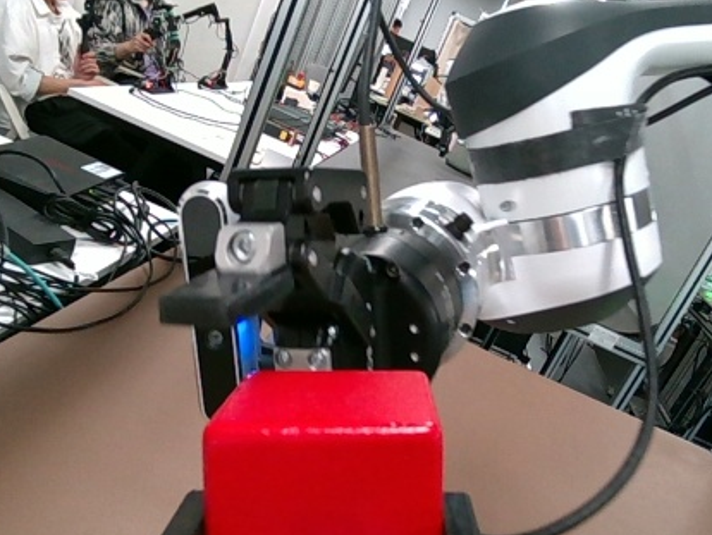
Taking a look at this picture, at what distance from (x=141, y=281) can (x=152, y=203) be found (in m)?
0.33

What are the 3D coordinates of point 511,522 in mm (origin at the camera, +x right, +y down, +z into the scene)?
(205, 335, 865)

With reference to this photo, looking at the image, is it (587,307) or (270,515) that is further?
(587,307)

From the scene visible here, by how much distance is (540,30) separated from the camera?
0.32 metres

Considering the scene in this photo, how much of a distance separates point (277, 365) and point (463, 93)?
16.7 cm

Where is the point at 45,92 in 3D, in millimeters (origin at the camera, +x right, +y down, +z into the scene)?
(-1044, -591, 2260)

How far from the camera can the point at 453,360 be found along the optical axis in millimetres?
1288

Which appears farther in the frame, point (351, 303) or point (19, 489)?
point (19, 489)

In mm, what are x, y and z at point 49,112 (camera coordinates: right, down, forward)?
(-1017, -513, 2225)

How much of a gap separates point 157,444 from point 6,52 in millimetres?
1985

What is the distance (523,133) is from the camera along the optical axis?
32.6 cm

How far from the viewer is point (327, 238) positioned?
0.29 metres

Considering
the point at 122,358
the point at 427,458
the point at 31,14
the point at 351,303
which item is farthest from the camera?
the point at 31,14

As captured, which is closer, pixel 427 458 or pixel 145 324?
pixel 427 458

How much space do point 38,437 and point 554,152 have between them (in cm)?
58.1

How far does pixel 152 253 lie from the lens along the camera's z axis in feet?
3.77

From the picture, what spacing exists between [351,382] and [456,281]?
0.507ft

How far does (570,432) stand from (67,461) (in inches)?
34.52

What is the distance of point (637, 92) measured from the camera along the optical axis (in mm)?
327

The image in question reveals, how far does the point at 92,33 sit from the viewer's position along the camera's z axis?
2878 mm

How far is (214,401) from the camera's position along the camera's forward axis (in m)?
0.31

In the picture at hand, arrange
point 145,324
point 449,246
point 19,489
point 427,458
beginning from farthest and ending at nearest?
point 145,324 > point 19,489 > point 449,246 > point 427,458

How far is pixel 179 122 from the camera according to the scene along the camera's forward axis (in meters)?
2.19
